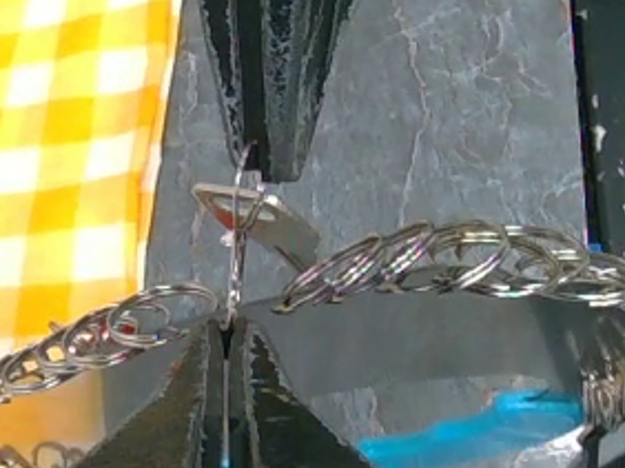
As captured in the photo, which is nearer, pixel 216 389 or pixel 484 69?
pixel 216 389

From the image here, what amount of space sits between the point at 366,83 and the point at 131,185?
11.8 cm

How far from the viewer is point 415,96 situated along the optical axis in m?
0.399

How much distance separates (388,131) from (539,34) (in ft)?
0.268

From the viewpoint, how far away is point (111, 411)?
0.529ft

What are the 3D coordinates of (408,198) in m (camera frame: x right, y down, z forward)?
(0.041, -0.015, 0.377)

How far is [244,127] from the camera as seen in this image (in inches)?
5.86

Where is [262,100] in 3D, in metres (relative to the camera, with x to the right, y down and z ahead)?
(-0.009, -0.022, 0.145)

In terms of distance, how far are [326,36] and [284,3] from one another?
0.019 meters

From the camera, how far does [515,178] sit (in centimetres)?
37.3

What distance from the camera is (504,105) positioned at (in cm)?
38.9

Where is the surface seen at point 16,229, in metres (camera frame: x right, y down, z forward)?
(-0.140, -0.002, 0.401)

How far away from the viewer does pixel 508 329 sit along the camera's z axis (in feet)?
0.522

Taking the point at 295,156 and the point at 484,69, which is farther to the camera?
the point at 484,69

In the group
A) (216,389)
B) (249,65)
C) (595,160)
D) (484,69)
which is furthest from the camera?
(484,69)

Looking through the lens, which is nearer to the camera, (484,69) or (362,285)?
(362,285)

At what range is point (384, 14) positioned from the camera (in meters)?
0.421

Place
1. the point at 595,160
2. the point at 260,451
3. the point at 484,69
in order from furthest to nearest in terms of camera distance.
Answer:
1. the point at 484,69
2. the point at 595,160
3. the point at 260,451

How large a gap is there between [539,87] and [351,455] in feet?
1.063

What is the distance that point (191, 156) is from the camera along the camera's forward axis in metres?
0.408

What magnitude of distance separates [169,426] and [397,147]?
0.303m

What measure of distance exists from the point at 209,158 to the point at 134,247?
56mm

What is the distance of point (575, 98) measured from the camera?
38.4 cm
